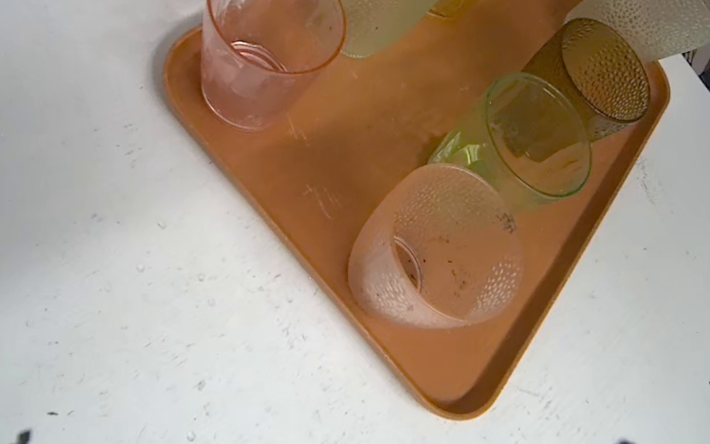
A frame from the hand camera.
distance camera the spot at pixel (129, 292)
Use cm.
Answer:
Roughly 29.2 cm from the viewpoint.
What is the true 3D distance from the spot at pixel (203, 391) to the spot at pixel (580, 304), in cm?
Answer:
Close to 26.0 cm.
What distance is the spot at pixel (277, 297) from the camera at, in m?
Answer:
0.324 m from the camera.
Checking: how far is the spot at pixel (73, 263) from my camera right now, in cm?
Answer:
That's 28.4 cm.
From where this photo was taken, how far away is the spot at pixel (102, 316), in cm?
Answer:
Looks like 28.4 cm.
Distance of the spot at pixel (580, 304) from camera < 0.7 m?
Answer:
Yes
